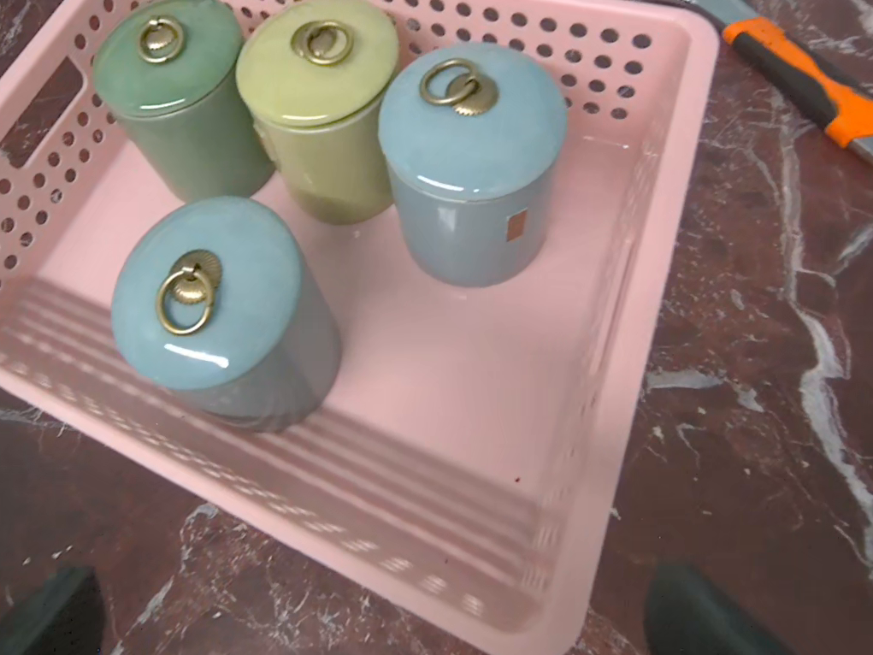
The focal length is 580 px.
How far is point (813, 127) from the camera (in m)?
0.318
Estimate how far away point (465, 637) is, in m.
0.170
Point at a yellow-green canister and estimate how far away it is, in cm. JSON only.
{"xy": [318, 60], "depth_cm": 25.9}
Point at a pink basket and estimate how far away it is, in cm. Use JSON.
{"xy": [444, 483], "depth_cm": 26.7}
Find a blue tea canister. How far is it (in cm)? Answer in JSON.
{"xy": [472, 120], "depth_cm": 23.7}
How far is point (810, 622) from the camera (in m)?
0.226
